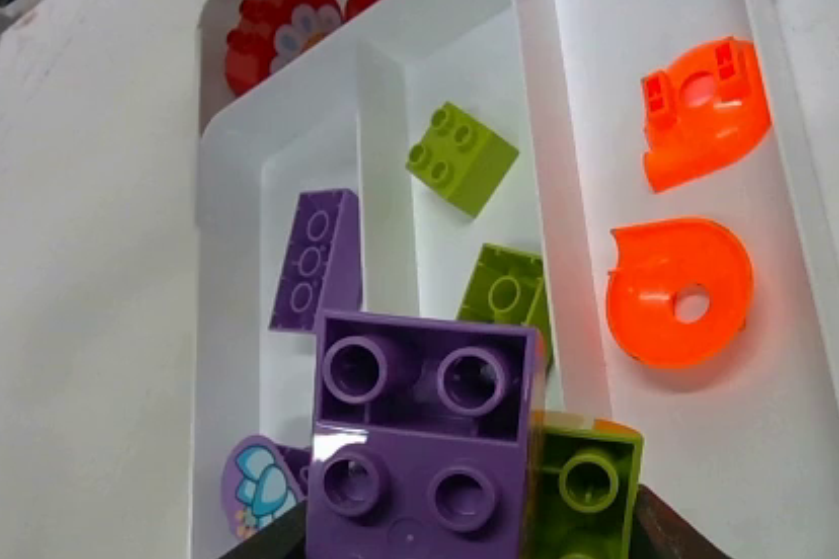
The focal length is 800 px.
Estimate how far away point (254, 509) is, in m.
0.317
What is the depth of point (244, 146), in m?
0.400
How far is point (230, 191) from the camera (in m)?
0.395
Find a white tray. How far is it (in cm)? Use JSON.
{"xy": [536, 27], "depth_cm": 29.8}
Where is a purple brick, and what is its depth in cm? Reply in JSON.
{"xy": [321, 280], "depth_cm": 34.4}
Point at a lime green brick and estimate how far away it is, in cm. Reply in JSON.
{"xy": [505, 294], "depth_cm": 28.1}
